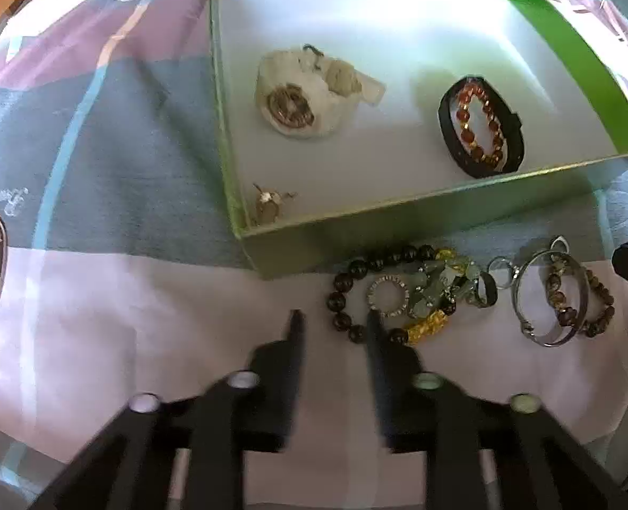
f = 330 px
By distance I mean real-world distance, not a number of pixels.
Between the point at (502, 250) and the point at (545, 207), what's the distance?
5.6 cm
Guess how far the point at (545, 207) is from the lens.
18.1 cm
Which is closest to the camera between the point at (117, 318) and the point at (535, 227)?
the point at (117, 318)
The point at (261, 243) — depth?
10.3 cm
camera to the point at (516, 191) longer than camera to the point at (502, 250)?
nope
What's the distance to the point at (410, 462) from the camera position?
13.9 cm
